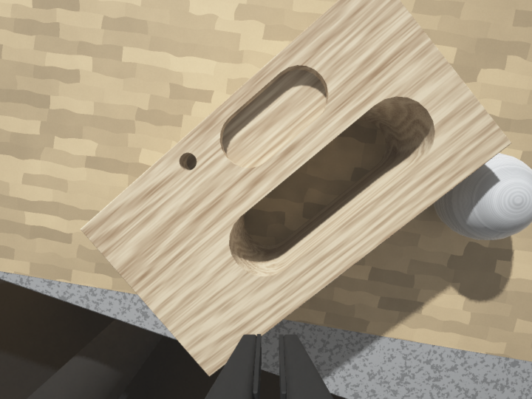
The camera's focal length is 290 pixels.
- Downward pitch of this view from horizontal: 84 degrees
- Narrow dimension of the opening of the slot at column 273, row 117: 0.030 m
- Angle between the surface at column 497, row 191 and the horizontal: 23 degrees
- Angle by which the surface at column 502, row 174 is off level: 35 degrees
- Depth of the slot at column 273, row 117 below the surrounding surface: 0.007 m
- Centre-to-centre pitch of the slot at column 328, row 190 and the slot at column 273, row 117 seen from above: 0.048 m
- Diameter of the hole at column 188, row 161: 0.009 m
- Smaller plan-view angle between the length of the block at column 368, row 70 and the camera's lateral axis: 40 degrees
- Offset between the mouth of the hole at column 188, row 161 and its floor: 0.012 m
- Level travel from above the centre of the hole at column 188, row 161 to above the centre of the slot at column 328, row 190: 0.076 m
